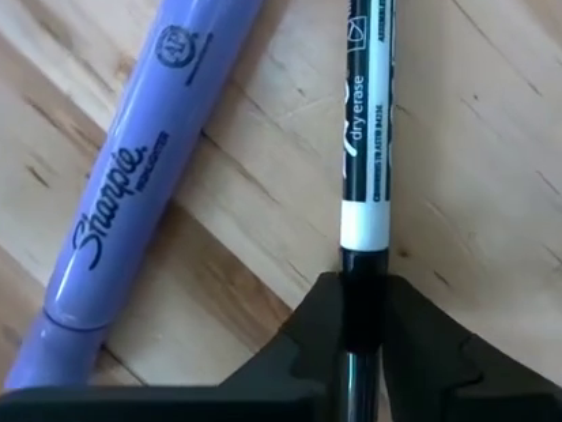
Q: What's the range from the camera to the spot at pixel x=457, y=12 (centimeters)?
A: 9cm
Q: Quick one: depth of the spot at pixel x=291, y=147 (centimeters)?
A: 10cm
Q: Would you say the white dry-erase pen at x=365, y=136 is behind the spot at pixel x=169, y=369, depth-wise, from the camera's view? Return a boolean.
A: False
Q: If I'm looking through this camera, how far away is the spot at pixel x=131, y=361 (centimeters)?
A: 11cm
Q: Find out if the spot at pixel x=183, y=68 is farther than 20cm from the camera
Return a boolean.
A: False
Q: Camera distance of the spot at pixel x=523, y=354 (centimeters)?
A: 9cm
